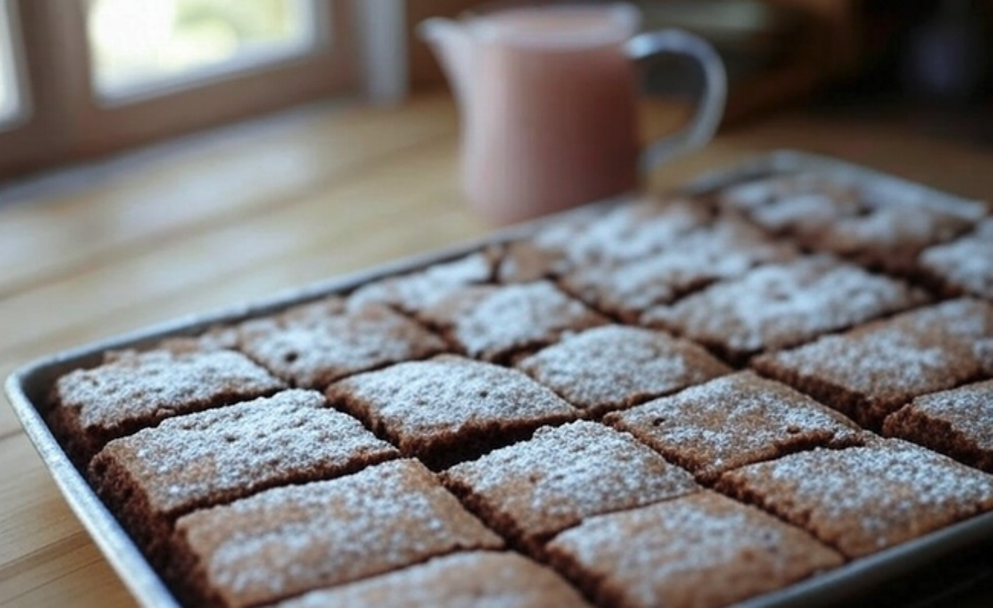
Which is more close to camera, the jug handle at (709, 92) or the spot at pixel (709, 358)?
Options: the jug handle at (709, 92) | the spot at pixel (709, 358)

the spot at pixel (709, 358)

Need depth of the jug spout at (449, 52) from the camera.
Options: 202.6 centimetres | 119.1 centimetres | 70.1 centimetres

119.1 centimetres

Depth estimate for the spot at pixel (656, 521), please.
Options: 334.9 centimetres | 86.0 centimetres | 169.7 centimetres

86.0 centimetres

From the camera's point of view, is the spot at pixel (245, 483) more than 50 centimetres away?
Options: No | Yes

Yes

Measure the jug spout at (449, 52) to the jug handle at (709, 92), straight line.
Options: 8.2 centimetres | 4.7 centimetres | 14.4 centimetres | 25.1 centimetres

14.4 centimetres

